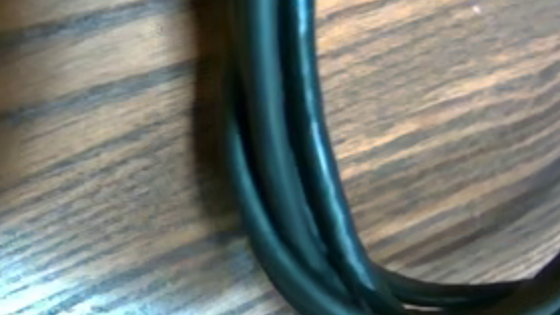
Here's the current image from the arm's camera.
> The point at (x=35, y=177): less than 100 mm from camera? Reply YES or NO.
YES
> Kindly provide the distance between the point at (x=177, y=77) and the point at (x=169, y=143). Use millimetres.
10 mm
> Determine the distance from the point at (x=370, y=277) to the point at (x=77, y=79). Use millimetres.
54 mm
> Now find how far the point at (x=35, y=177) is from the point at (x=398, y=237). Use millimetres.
72 mm
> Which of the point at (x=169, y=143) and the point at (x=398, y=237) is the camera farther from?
the point at (x=398, y=237)
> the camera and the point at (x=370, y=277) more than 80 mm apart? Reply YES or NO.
YES
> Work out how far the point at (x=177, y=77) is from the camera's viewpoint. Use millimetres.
90 mm
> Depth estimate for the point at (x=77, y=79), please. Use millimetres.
82 mm
